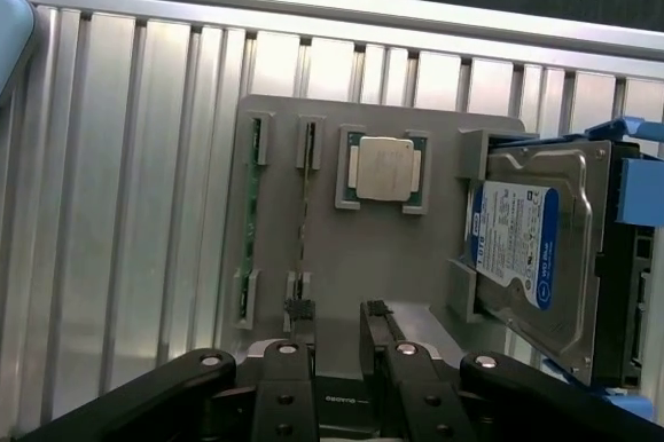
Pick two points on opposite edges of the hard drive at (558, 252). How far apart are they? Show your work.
Real size ≈ 10.0 cm
Endpoints: (550, 358), (568, 142)
Size in the image = sqrt((568 - 550)^2 + (358 - 142)^2) = 217 px
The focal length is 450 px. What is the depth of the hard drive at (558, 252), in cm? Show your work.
Distance from the camera = focal length * real size / size in the image = 450 * 10.0 / 217 = 20.7 cm
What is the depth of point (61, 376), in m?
0.33
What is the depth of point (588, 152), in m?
0.19
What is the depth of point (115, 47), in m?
0.32
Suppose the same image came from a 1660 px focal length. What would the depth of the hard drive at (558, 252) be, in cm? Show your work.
Distance from the camera = focal length * real size / size in the image = 1660 * 10.0 / 217 = 76.5 cm
